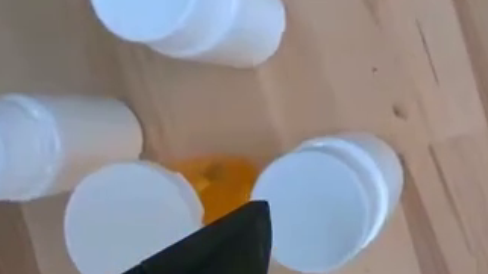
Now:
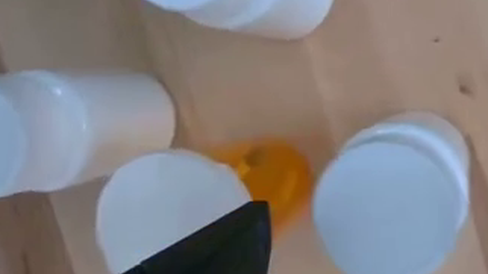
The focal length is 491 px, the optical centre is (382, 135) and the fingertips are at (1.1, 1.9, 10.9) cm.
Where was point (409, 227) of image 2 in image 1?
[332, 224]
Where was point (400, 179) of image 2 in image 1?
[324, 183]
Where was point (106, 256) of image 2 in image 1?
[76, 264]
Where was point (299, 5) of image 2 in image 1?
[250, 38]
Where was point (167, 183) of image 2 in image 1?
[129, 189]
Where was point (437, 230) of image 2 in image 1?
[355, 227]
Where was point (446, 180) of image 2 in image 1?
[362, 185]
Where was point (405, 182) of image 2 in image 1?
[327, 185]
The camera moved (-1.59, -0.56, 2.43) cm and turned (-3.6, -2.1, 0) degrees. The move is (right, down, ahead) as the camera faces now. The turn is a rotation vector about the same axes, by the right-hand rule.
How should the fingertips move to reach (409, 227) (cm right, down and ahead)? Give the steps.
In image 1: (332, 224)
Lens distortion: small
Without the rotation = (332, 224) rotated by (3.6, 2.1, 0) degrees = (351, 192)
Disparity in x = 351 − 409 = -58 px
Pixels from centre = 351 − 382 = -31 px
Depth = (focal length × move right − pixels from centre × move ahead) / disparity = (491 × (-1.59) − (-31) × 2.43) / (-58) = (-780.69 − (-75.33)) / (-58) = -705.36 / (-58) = 12.2 cm
Right of the camera = (x − centre x) × depth / focal length = (409 − 382) × 12.2 / 491 = 0.7 cm
Down from the camera = (y − centre y) × depth / focal length = (227 − 135) × 12.2 / 491 = 2.3 cm
From the fingertips = (right, down, depth) − fingertips = (0.7, 2.3, 12.2) − (1.1, 1.9, 10.9) = (-0.4, 0.4, 1.3) cm
Between the fingers? maybe
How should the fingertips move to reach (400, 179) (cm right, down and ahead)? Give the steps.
In image 1: (324, 183)
Lens distortion: small
Without the rotation = (324, 183) rotated by (3.6, 2.1, 0) degrees = (342, 152)
Disparity in x = 342 − 400 = -58 px
Pixels from centre = 342 − 382 = -40 px
Depth = (focal length × move right − pixels from centre × move ahead) / disparity = (491 × (-1.59) − (-40) × 2.43) / (-58) = (-780.69 − (-97.2)) / (-58) = -683.49 / (-58) = 11.8 cm
Right of the camera = (x − centre x) × depth / focal length = (400 − 382) × 11.8 / 491 = 0.4 cm
Down from the camera = (y − centre y) × depth / focal length = (179 − 135) × 11.8 / 491 = 1.1 cm
From the fingertips = (right, down, depth) − fingertips = (0.4, 1.1, 11.8) − (1.1, 1.9, 10.9) = (-0.7, -0.8, 0.9) cm
Between the fingers? maybe
